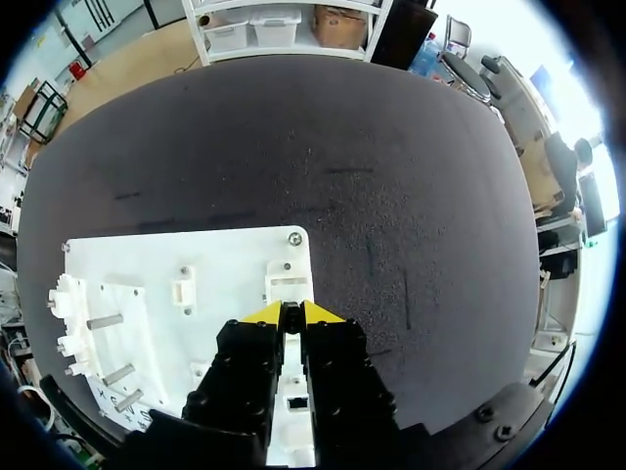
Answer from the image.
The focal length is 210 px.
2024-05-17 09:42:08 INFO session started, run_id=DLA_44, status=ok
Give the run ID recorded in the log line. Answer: DLA_44
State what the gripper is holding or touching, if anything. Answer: Nothing that can be clearly seen.
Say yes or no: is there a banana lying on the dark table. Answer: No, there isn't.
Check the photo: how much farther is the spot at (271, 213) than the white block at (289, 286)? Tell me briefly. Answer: Roughly 3.6 centimetres.
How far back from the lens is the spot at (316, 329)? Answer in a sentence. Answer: The depth is 8.3 centimetres.
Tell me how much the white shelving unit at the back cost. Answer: I can't tell its cost from a photo.
